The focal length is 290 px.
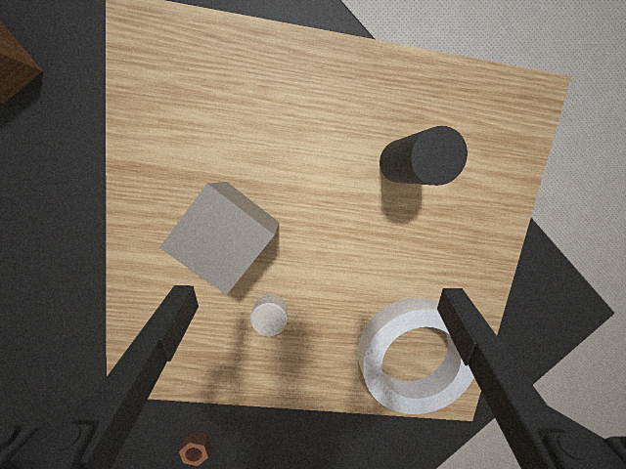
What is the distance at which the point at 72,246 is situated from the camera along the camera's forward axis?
0.827 feet

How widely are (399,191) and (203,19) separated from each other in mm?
211

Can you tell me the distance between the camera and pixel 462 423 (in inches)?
12.46

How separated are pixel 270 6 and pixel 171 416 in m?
0.388

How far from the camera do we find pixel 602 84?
111.1cm

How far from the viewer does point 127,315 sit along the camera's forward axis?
10.49 inches

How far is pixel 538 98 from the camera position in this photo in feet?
0.819

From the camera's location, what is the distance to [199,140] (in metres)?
0.240

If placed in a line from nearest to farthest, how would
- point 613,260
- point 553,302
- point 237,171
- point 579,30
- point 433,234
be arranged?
point 237,171
point 433,234
point 553,302
point 579,30
point 613,260

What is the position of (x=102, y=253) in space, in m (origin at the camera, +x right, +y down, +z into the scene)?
(-0.188, 0.017, 0.255)

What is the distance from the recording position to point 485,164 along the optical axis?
25.9 cm

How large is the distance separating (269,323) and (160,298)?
4.14 inches

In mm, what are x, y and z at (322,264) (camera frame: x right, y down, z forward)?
(9, 28, 268)

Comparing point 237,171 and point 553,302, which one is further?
point 553,302

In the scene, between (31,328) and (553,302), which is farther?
(553,302)

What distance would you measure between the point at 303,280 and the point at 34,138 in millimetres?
253

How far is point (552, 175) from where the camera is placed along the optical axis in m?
1.173
